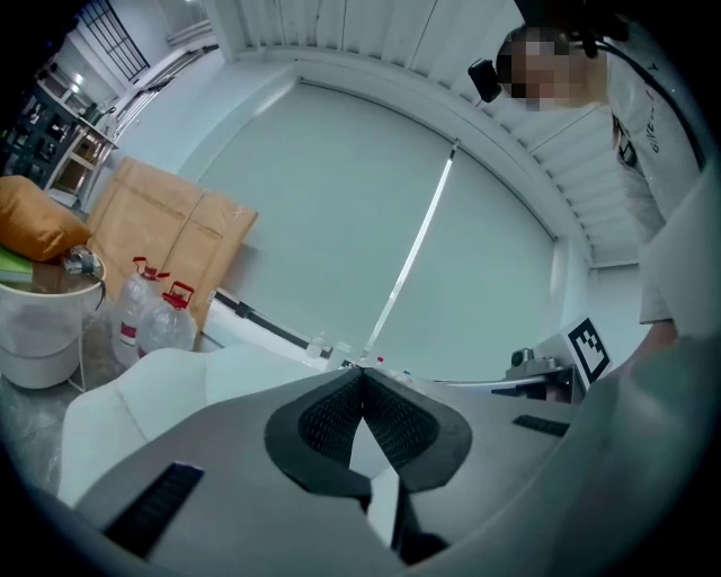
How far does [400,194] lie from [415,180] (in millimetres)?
205

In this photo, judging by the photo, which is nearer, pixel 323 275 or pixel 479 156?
pixel 323 275

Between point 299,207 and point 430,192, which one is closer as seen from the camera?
point 299,207

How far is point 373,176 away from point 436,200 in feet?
1.79

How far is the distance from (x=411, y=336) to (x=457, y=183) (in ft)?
4.59

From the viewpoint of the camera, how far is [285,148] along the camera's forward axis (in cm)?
109.7

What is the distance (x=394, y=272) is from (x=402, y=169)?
2.835ft

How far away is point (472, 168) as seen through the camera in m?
1.31

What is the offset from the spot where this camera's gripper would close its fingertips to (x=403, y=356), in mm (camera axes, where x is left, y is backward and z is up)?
(-313, -1049, -461)

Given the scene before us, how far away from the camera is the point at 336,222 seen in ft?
3.70

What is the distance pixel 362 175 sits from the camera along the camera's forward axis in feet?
3.82

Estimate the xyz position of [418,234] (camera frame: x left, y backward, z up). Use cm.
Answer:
(-43.9, -120.2, 38.1)

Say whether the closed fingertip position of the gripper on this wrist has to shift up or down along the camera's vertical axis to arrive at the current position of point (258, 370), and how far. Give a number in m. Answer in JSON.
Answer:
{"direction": "down", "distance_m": 0.213}

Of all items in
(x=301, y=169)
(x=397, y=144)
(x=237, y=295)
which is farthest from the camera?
(x=397, y=144)

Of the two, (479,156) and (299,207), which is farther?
(479,156)

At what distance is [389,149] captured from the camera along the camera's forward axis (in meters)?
1.21

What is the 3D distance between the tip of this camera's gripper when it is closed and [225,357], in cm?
54.9

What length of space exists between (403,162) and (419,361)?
1596 millimetres

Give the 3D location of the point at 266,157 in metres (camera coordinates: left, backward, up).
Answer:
(0.749, -1.075, 1.039)

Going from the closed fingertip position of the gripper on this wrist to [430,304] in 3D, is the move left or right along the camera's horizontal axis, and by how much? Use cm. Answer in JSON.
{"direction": "right", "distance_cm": 51.8}

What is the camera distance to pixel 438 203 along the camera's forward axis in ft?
4.07

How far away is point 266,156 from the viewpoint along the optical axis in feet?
3.52

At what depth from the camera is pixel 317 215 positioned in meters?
1.11

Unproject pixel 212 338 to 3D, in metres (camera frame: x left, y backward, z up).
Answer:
(0.828, -0.759, -0.297)

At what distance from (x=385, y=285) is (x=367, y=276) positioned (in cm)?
13.9

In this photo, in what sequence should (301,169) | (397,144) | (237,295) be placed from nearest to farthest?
(237,295) → (301,169) → (397,144)

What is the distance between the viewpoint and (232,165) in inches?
40.73
